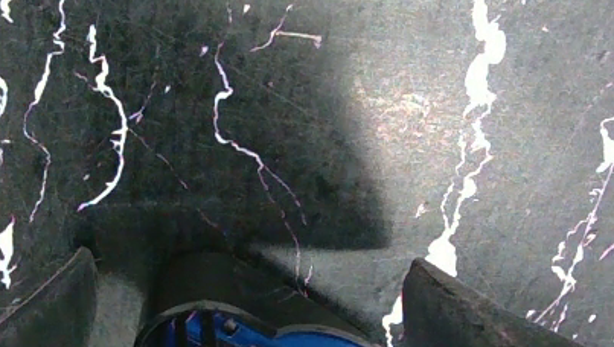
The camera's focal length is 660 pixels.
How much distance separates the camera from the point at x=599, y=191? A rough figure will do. roughly 166 millimetres
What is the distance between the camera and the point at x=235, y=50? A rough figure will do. roughly 130 millimetres
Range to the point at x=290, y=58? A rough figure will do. roughly 133 millimetres
